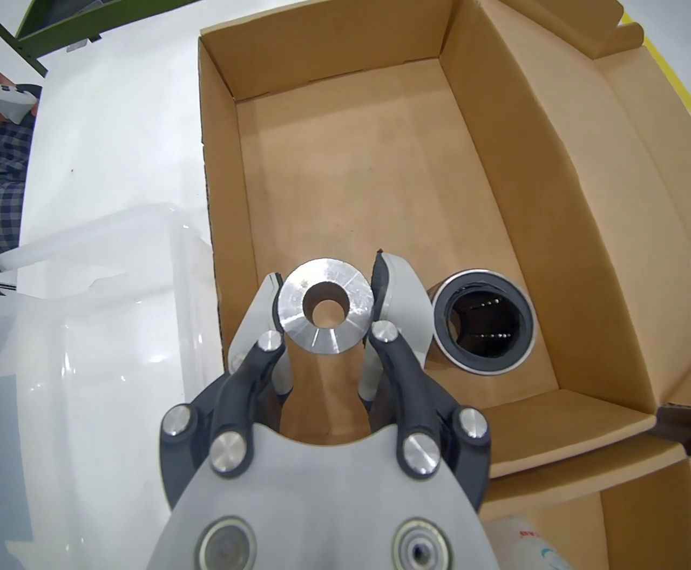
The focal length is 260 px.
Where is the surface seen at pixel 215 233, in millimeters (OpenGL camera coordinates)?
(-72, 25, -152)

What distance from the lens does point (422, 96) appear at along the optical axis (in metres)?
0.228

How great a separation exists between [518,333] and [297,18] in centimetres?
26.3

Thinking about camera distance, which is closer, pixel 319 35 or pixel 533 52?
pixel 533 52

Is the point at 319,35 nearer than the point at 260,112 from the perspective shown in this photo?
Yes

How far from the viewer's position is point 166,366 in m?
0.203

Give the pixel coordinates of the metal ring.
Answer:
(349, 323)

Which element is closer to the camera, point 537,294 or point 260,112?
point 537,294

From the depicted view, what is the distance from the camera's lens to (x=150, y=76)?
27.1cm

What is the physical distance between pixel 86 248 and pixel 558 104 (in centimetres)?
29.6

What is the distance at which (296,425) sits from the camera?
182 millimetres

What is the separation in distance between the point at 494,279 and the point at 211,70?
255 millimetres

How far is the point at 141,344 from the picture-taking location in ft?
0.685

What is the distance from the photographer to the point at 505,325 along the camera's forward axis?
0.433 ft

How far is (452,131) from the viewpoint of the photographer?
21.8 centimetres

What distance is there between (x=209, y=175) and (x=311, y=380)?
0.509ft

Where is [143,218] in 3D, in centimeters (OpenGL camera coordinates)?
(-9.1, 2.7, -12.0)

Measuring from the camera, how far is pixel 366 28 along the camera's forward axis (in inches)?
7.93
